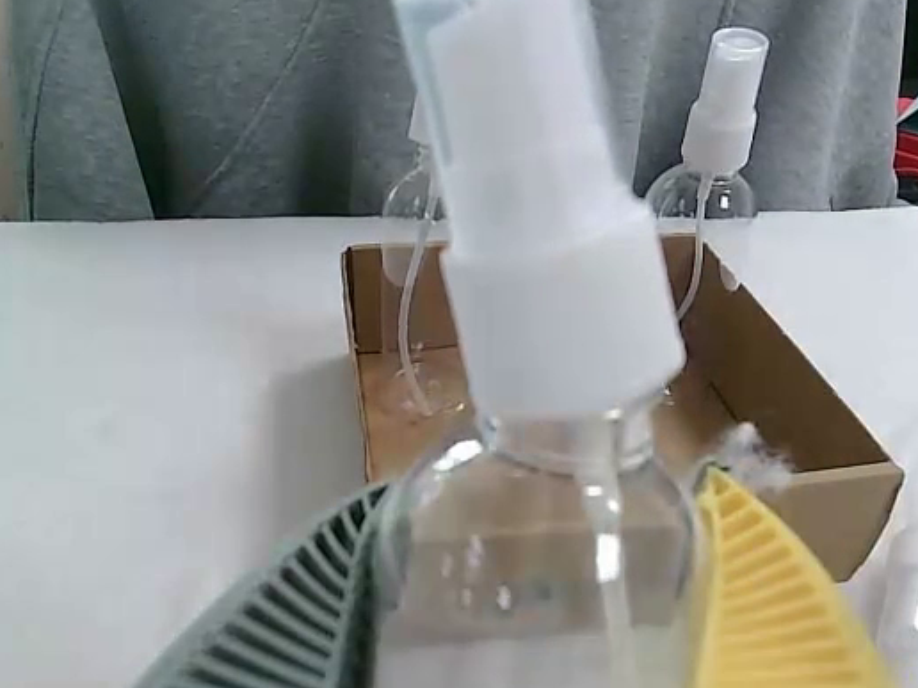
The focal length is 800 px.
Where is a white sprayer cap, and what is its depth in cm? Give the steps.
Location: (723, 114)
Endpoints: (699, 95), (754, 108)
Span in the image = sqrt((754 - 699)**2 + (108 - 95)**2) = 57 px
Real span ~ 1.9 cm
Depth = focal length * real span / span in the image = 800 * 1.9 / 57 = 26.7 cm
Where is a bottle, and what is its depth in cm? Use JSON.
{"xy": [538, 559], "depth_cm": 9.6}
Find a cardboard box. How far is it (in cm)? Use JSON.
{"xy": [748, 376], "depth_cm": 33.5}
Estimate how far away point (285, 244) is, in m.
0.496
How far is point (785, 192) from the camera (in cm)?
52.8
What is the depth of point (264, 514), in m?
0.315
